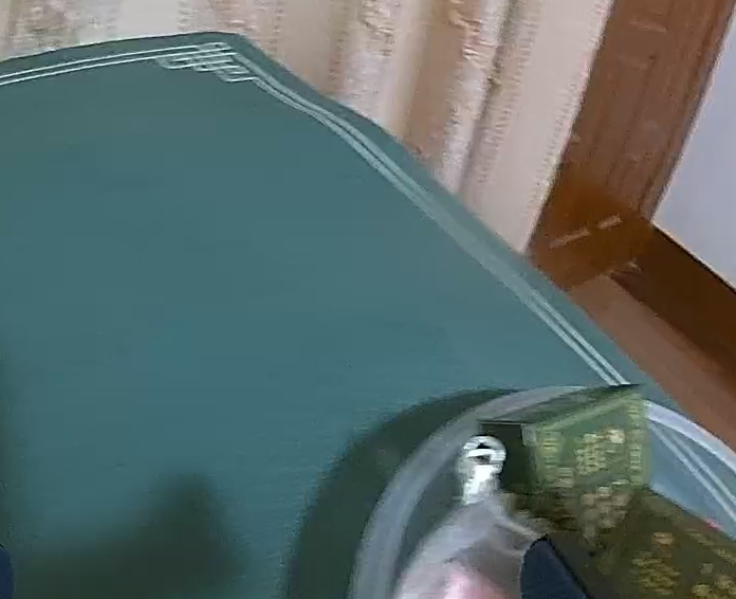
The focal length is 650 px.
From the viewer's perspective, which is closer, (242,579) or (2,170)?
(242,579)

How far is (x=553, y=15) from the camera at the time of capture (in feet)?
2.17

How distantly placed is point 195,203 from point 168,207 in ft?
0.06

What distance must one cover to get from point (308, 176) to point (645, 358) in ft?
4.59

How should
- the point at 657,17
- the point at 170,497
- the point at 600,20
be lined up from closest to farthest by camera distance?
1. the point at 170,497
2. the point at 600,20
3. the point at 657,17

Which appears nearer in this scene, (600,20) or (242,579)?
(242,579)

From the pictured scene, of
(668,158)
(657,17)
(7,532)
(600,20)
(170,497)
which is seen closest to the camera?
(7,532)

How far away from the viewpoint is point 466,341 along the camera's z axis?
337 mm

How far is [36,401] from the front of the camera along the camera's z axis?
0.24m

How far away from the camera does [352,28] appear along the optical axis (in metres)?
0.61

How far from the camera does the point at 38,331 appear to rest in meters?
0.27

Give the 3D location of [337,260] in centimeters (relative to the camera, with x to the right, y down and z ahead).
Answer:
(-1.6, -2.1, 36.0)

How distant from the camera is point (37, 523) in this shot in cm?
20.4

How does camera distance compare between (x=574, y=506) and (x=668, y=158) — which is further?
(x=668, y=158)

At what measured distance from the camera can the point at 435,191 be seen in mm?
445

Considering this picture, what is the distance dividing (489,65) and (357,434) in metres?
0.52

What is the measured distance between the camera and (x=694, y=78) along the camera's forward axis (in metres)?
1.46

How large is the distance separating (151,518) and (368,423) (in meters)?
0.10

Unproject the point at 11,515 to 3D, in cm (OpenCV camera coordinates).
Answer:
(-12.9, 7.8, 20.3)

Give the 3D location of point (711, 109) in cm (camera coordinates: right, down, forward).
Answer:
(93.8, -51.7, 154.8)

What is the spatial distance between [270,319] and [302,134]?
196 millimetres

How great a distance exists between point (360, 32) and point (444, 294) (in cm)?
36.0

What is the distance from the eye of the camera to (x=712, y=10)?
1328 mm
